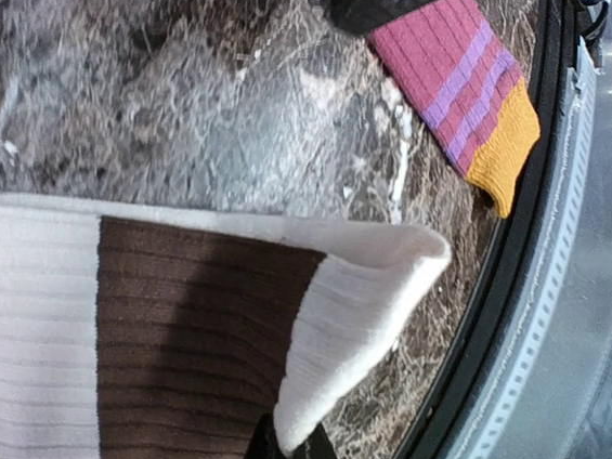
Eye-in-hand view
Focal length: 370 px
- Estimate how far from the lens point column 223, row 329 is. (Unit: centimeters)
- 9.9 centimeters
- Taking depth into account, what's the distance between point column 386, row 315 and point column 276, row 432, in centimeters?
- 3.6 centimeters
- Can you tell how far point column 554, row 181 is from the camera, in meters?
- 0.217 meters
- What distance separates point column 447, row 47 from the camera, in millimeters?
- 144 millimeters
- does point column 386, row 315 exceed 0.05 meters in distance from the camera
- Yes
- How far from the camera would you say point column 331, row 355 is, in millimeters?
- 74 millimeters
